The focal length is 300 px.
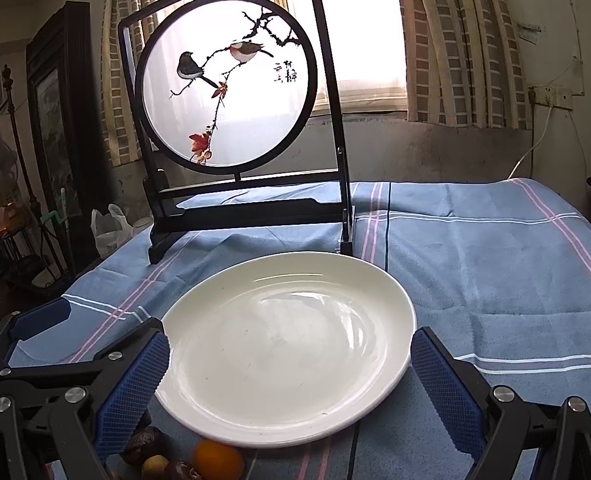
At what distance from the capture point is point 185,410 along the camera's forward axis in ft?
0.66

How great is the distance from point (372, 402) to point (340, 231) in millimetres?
345

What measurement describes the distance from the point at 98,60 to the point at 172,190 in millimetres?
1371

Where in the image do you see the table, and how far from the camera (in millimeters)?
(510, 285), 296 millimeters

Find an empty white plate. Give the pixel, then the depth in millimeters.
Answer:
(289, 349), 276 millimeters

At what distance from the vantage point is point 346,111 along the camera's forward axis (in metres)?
1.03

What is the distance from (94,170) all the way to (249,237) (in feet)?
4.30

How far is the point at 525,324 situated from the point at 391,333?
155 mm

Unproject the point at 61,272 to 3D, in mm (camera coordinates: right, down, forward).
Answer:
(-1728, 232, 1737)

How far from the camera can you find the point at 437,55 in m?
0.70

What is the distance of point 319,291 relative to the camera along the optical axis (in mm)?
344

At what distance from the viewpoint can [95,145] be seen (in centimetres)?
128.7

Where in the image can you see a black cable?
[351, 462]

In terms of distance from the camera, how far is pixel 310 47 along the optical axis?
14.57 inches

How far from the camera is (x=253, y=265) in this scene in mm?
381

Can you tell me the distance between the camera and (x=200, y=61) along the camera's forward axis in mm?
393

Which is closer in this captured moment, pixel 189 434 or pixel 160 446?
pixel 160 446

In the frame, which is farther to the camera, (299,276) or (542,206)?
(542,206)

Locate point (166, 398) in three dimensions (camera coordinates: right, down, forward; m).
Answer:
(-0.105, 0.128, 0.205)

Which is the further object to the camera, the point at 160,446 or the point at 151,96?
the point at 151,96
